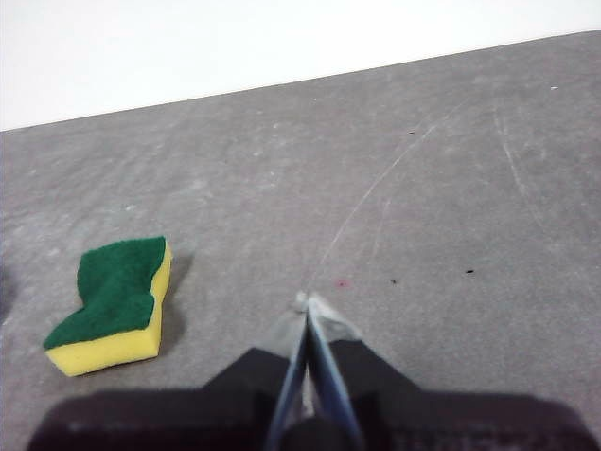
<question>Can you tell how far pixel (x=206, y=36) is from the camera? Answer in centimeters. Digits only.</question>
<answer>70.9</answer>
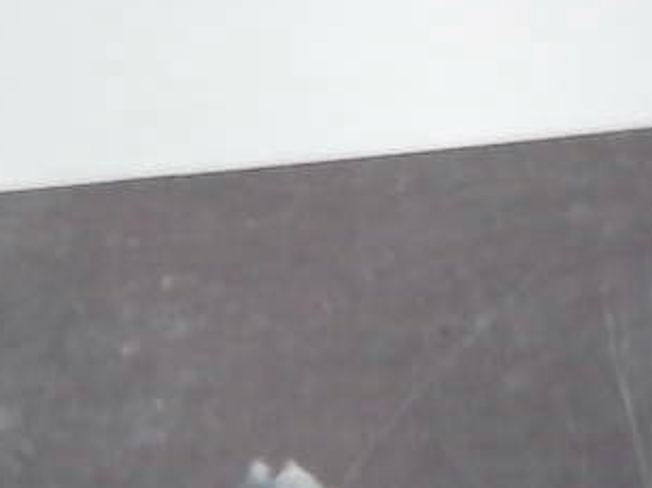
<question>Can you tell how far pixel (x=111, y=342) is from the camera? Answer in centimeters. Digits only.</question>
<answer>56.7</answer>
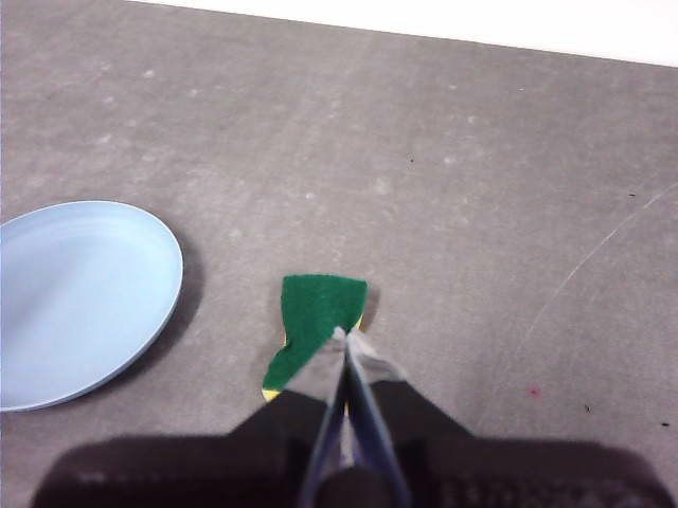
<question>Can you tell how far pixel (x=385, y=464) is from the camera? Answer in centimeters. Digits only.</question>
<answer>8.1</answer>
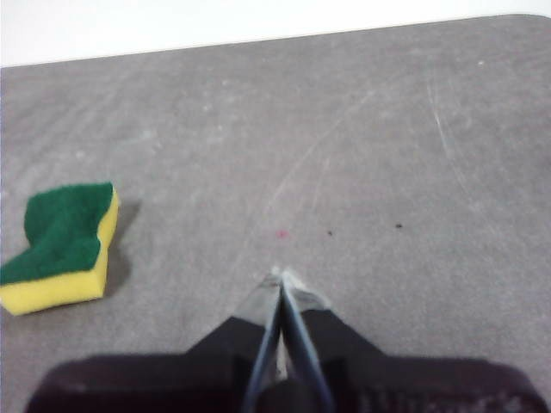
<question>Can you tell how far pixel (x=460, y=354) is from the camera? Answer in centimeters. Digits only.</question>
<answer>21.3</answer>
